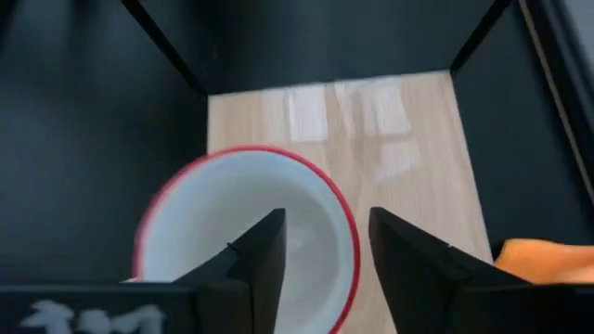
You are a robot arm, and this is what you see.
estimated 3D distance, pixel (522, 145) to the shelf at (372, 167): 5.8 in
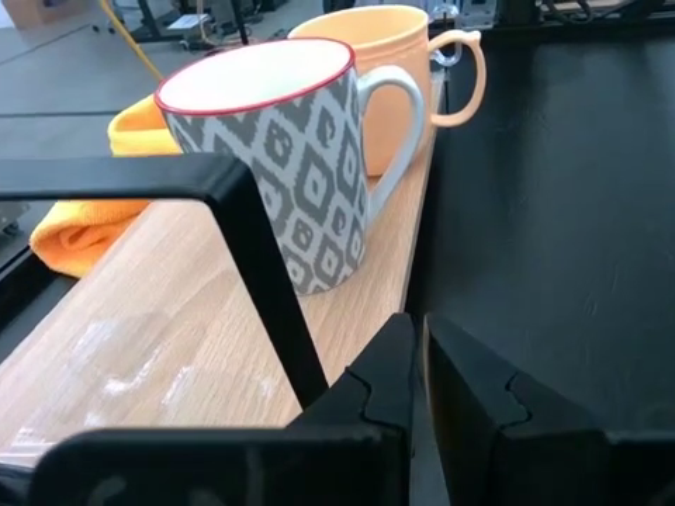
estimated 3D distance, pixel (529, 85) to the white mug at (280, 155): 14.2 in
